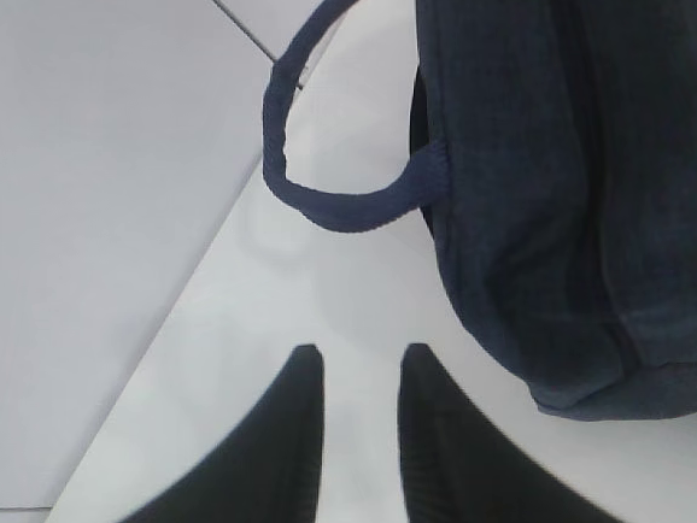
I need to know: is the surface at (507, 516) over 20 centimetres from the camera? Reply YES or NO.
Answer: NO.
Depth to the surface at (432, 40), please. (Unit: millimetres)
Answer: About 215 millimetres from the camera.
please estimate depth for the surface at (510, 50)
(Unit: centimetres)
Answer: About 20.1 centimetres.
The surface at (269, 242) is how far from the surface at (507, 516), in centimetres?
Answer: Around 39.3 centimetres, point to point.
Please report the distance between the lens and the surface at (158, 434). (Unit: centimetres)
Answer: Estimated at 43.6 centimetres.
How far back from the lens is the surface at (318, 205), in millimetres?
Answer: About 233 millimetres.
